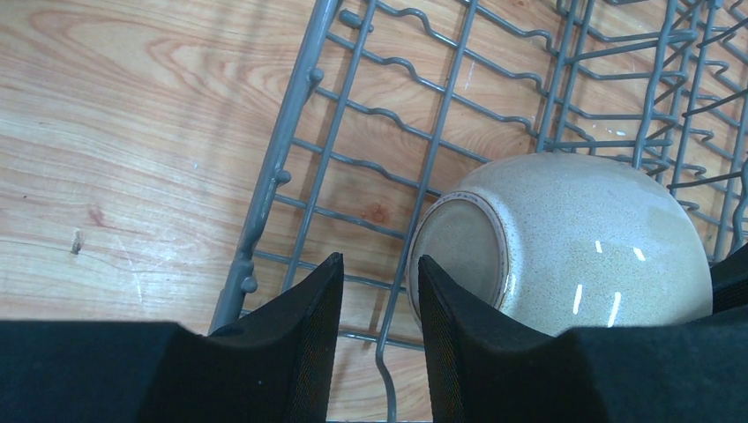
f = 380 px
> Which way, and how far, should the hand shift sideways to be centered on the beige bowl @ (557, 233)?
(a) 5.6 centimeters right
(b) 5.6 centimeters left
(a) 5.6 centimeters right
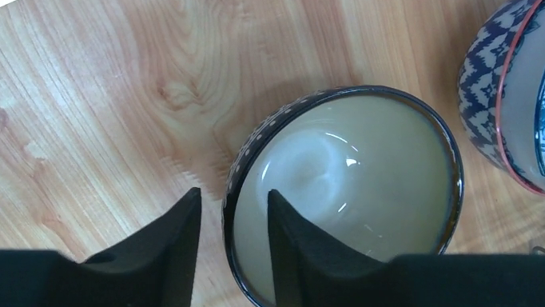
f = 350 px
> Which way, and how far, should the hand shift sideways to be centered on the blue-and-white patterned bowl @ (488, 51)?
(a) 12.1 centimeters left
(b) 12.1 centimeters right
(b) 12.1 centimeters right
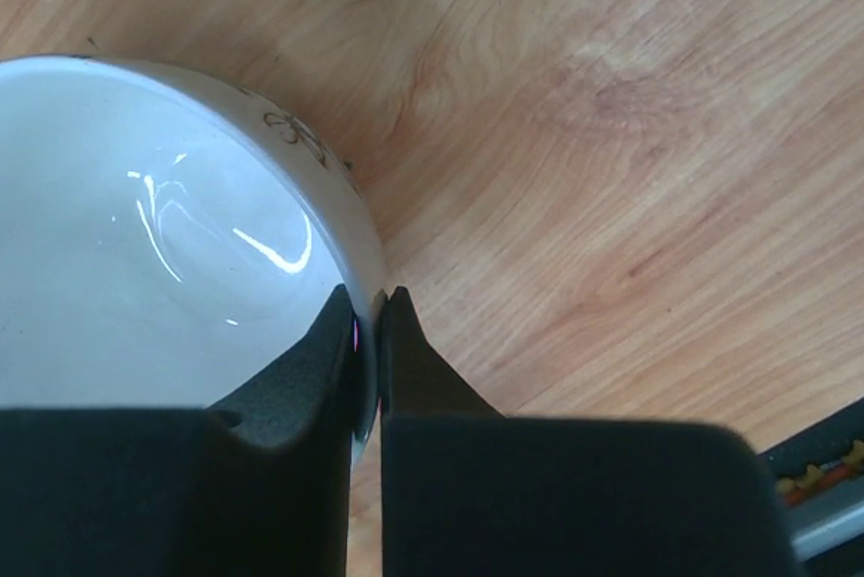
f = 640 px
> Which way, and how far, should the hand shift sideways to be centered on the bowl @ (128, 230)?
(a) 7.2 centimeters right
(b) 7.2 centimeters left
(b) 7.2 centimeters left
